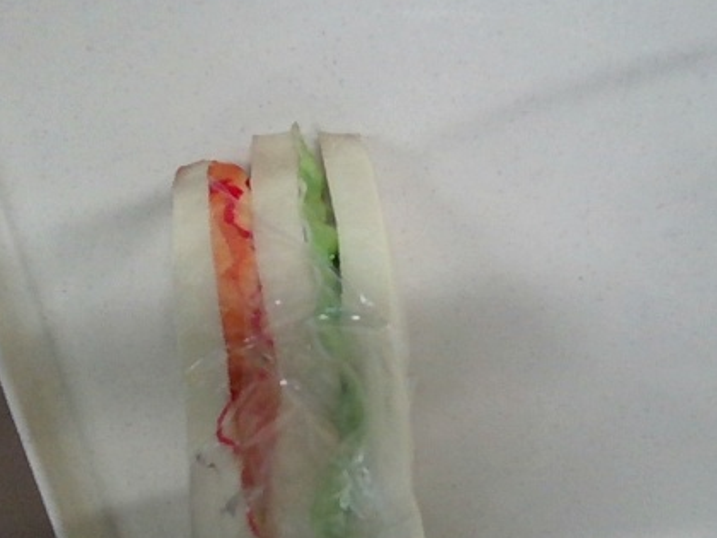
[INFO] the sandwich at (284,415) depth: 12 cm
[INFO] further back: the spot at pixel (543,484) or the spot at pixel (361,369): the spot at pixel (543,484)
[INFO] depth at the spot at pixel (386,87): 18 cm
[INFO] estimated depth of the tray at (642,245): 18 cm
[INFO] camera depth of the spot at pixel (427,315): 19 cm
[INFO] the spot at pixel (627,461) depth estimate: 19 cm
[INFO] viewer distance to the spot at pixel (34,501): 20 cm
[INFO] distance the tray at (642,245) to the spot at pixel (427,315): 6 cm
